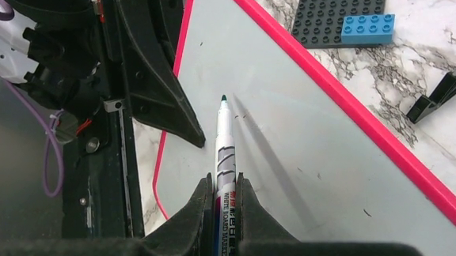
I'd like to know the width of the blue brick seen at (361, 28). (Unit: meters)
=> 0.038
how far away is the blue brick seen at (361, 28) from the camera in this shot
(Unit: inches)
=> 16.2
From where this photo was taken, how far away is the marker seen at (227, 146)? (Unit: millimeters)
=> 149
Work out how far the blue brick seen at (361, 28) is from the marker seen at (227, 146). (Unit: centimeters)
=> 34.7
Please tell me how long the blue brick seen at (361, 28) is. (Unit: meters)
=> 0.063
